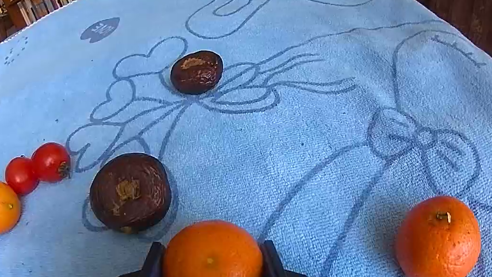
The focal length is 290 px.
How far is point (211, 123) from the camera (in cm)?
18.6
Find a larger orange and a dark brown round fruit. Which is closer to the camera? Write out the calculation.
Larger orange: at (213, 261), depth ≈ 9.8 cm
Dark brown round fruit: at (129, 194), depth ≈ 13.6 cm
Compare the depths: 9.8 < 13.6
Closer to the camera: larger orange
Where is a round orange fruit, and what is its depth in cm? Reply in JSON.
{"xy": [438, 235], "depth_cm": 8.1}
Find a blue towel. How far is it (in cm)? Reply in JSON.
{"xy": [351, 106], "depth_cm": 17.1}
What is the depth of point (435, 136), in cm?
13.1
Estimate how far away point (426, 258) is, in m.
0.083
